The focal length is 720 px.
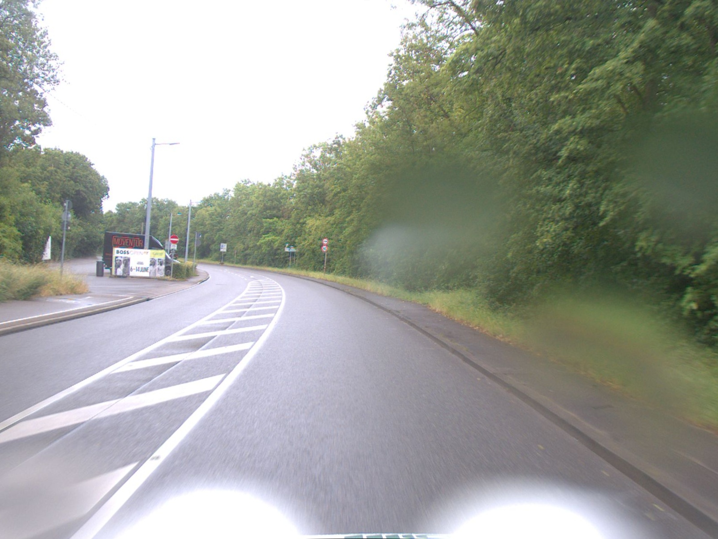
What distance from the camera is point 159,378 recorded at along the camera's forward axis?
9694 mm

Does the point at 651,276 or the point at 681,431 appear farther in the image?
the point at 651,276

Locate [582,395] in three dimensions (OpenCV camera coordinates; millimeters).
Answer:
(2601, 1392, 8432)

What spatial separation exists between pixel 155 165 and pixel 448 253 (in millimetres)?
28073

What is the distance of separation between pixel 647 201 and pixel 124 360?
29.8ft

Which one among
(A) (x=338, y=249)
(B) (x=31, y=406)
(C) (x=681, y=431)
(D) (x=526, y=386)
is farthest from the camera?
(A) (x=338, y=249)

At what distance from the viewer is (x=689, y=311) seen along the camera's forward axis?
509 inches

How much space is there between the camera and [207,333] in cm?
1626

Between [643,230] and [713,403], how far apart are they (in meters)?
6.77

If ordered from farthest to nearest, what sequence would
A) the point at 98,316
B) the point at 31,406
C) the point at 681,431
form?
the point at 98,316 → the point at 31,406 → the point at 681,431

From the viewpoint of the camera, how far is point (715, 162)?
11432 mm

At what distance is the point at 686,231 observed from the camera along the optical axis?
12.5 m

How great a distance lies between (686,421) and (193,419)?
15.8ft

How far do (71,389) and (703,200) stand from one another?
10.3m

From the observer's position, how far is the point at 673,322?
13751 millimetres

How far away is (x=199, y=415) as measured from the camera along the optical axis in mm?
7467

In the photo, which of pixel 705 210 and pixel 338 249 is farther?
pixel 338 249

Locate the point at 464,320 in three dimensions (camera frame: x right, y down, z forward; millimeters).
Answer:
(2841, 1323, 19552)

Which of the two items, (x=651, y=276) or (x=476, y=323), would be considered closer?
(x=651, y=276)

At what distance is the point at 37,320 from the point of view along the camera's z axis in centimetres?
1721

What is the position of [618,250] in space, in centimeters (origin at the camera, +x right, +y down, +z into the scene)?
(563, -38, 1566)

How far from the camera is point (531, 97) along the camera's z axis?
17.5 meters

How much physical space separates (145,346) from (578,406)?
866 cm
